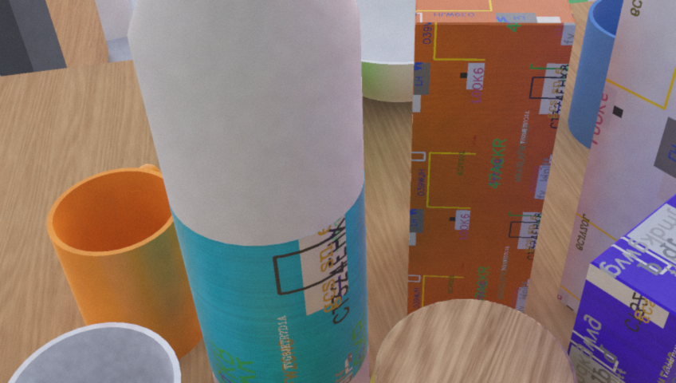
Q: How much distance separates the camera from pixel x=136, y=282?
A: about 394 mm
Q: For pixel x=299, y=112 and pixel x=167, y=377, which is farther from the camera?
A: pixel x=167, y=377
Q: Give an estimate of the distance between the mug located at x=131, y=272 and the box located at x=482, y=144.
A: about 195 mm
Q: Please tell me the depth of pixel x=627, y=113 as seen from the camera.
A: about 361 mm
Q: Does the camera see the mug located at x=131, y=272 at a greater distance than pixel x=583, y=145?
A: no
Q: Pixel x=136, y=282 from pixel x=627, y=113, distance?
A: about 267 mm
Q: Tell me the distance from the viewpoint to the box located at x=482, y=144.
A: about 372 mm
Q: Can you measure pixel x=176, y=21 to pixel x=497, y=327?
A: about 164 mm
